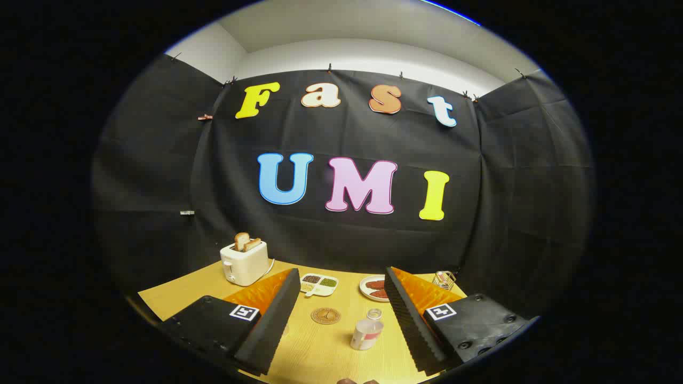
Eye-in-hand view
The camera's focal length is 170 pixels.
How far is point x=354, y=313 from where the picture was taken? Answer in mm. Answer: Maybe 430 mm.
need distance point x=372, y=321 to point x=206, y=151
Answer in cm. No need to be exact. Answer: It's about 133 cm.
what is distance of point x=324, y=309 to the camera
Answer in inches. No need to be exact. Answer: The depth is 17 in.
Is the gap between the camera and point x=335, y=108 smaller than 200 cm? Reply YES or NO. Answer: YES
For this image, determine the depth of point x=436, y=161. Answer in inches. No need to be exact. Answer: I'd say 34 in.
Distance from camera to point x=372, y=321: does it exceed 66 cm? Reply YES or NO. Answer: NO
